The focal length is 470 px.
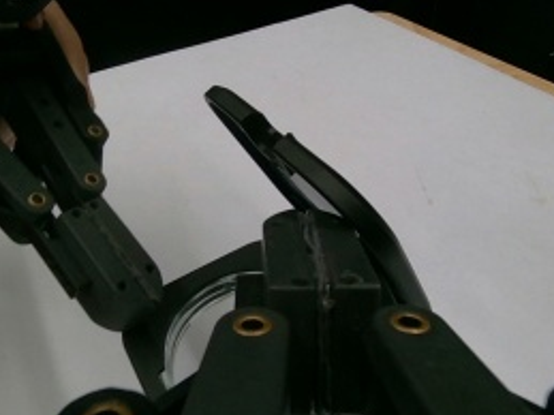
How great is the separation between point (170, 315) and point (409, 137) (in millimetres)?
269

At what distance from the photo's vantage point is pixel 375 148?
14.20 inches

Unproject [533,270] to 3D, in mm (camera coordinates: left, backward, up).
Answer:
(-146, -267, -36)

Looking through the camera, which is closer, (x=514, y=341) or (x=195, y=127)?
(x=514, y=341)

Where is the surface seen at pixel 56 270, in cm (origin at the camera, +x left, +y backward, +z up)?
(6.9, -14.3, -2.0)

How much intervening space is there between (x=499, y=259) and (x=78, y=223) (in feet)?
0.768

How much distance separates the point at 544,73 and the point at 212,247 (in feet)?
5.560

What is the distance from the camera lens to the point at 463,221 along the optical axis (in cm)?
29.9

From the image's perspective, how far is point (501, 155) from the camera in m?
0.347

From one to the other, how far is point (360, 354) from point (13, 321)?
0.246 metres

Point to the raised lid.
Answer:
(298, 174)

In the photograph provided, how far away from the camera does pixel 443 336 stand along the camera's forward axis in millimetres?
65

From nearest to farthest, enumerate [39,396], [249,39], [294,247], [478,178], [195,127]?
[294,247] → [39,396] → [478,178] → [195,127] → [249,39]

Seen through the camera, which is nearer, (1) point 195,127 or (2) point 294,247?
(2) point 294,247

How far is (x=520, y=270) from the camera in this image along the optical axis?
268 mm

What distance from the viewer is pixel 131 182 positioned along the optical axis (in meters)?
0.342

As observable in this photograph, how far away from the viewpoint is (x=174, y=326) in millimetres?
158

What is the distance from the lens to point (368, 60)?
0.469 meters
